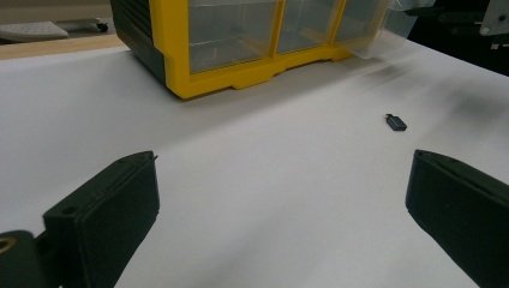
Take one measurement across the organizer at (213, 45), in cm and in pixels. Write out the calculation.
Actual span ≈ 34.2 cm
Opposite edges: (131, 49), (391, 49)
Apparent span = 391 - 131 = 260 px
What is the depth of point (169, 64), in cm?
23.1
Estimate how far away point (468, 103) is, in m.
0.36
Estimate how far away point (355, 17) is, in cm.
34.8
